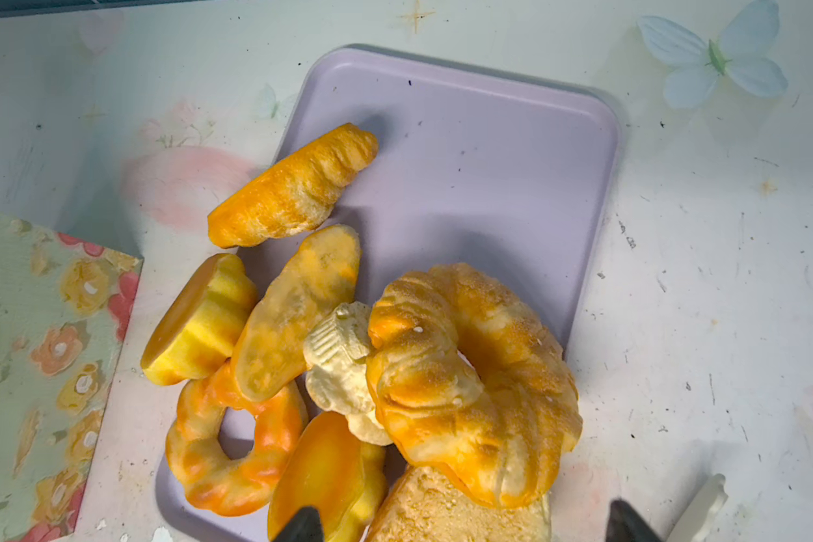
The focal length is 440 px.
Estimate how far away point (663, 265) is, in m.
0.322
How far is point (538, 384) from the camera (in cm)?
25.8
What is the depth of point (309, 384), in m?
0.250
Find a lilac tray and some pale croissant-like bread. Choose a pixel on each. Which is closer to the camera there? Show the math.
Lilac tray: pixel (482, 185), depth ≈ 35.2 cm
Pale croissant-like bread: pixel (283, 204), depth ≈ 31.0 cm
Compare the depths: 31.0 < 35.2
Closer: pale croissant-like bread
